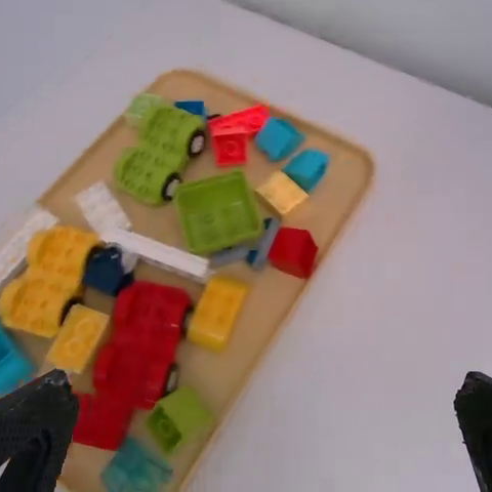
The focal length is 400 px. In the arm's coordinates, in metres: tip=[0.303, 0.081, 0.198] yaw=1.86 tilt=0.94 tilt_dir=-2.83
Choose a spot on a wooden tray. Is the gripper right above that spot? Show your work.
Wooden tray: at (217, 374)
Spot straight below the gripper: (272, 437)
Gap right in the image ≈ -0.044 m
Gap up in the image ≈ 0.046 m
Image right, in the arm's axes = (cos(yaw), sin(yaw)) = (cos(1.86), sin(1.86)) = (-0.285, 0.958)
Image up, in the arm's axes = (-sin(yaw), cos(yaw)) = (-0.958, -0.285)
Move = gap right * image right + gap up * image up = -0.044 * (-0.285, 0.958) + 0.046 * (-0.958, -0.285) = (-0.032, -0.055) m
Target = tip + move = (0.303, 0.081) + (-0.032, -0.055) = (0.271, 0.026) m
Distance to move = sqrt((-0.032)^2 + (-0.055)^2) = 0.064 m
Lined up (within 0.02 m)? 0.064 >= 0.02, so no
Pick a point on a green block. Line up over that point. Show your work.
Green block: at (217, 209)
Spot straight below the gripper: (272, 437)
Gap right in the image ≈ -0.046 m
Gap up in the image ≈ 0.184 m
Image right, in the arm's axes = (cos(yaw), sin(yaw)) = (cos(1.86), sin(1.86)) = (-0.285, 0.958)
Image up, in the arm's axes = (-sin(yaw), cos(yaw)) = (-0.958, -0.285)
Move = gap right * image right + gap up * image up = -0.046 * (-0.285, 0.958) + 0.184 * (-0.958, -0.285) = (-0.163, -0.097) m
Target = tip + move = (0.303, 0.081) + (-0.163, -0.097) = (0.140, -0.016) m
Distance to move = sqrt((-0.163)^2 + (-0.097)^2) = 0.190 m
Lined up to begin with (within 0.02 m)? 0.190 >= 0.02, so no
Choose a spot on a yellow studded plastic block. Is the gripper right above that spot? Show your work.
Yellow studded plastic block: at (83, 328)
Spot straight below the gripper: (272, 437)
Gap right in the image ≈ -0.150 m
Gap up in the image ≈ 0.079 m
Image right, in the arm's axes = (cos(yaw), sin(yaw)) = (cos(1.86), sin(1.86)) = (-0.285, 0.958)
Image up, in the arm's axes = (-sin(yaw), cos(yaw)) = (-0.958, -0.285)
Move = gap right * image right + gap up * image up = -0.150 * (-0.285, 0.958) + 0.079 * (-0.958, -0.285) = (-0.033, -0.166) m
Target = tip + move = (0.303, 0.081) + (-0.033, -0.166) = (0.270, -0.085) m
Distance to move = sqrt((-0.033)^2 + (-0.166)^2) = 0.169 m
Lined up (within 0.02 m)? 0.169 >= 0.02, so no
